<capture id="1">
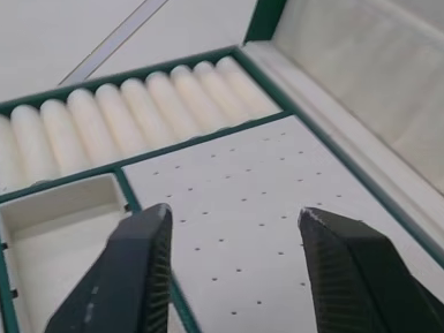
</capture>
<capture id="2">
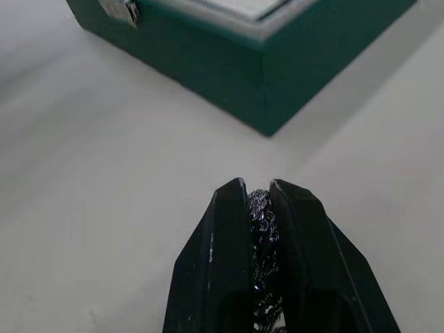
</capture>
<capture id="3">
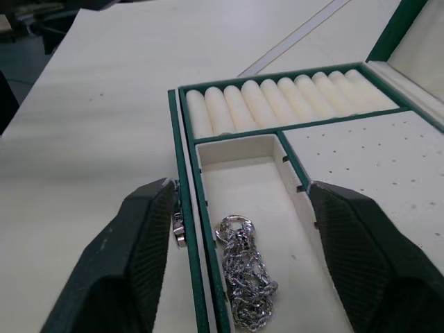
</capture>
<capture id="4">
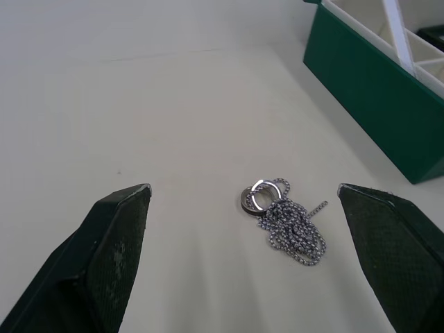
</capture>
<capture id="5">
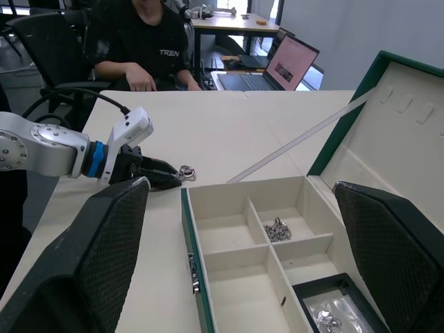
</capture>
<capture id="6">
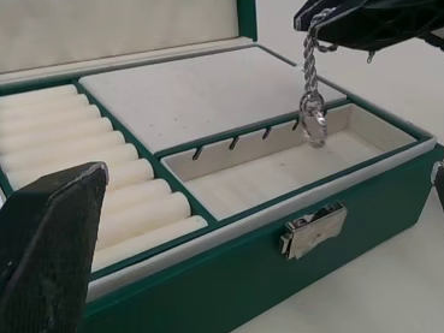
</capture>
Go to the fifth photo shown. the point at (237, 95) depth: 746 mm
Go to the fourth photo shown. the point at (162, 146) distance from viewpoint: 209 mm
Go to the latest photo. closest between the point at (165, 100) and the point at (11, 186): The point at (11, 186)
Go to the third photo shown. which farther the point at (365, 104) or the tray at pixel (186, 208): The point at (365, 104)
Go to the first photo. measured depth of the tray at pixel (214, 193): 190 mm
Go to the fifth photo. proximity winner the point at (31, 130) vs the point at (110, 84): The point at (31, 130)
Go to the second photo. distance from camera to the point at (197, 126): 197 mm
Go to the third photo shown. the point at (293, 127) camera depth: 170 mm
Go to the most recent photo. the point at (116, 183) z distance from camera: 208 mm
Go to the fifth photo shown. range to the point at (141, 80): 884 mm
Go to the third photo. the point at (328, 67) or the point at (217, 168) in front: The point at (217, 168)
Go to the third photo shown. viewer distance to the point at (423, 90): 197 mm
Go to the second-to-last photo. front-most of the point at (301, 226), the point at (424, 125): The point at (424, 125)
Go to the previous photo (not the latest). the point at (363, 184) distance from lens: 305 mm
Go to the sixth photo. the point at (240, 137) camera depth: 248 mm
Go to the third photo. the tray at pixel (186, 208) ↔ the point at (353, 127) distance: 115 mm
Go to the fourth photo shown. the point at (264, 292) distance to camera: 142 mm
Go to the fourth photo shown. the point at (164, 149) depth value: 208 mm
